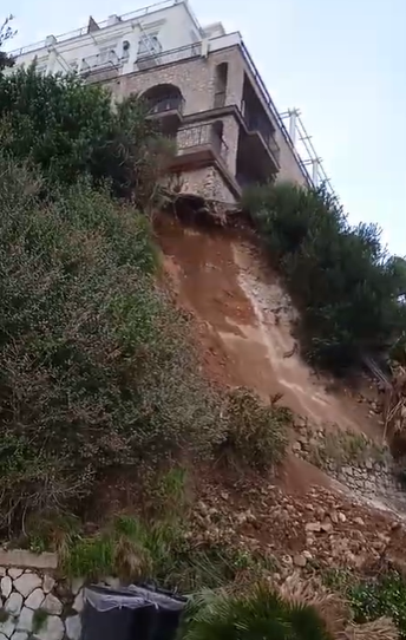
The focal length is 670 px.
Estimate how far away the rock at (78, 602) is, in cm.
590.6
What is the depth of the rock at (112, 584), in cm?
603.5
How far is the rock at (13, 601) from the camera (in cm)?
589.5
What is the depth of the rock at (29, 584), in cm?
596.5
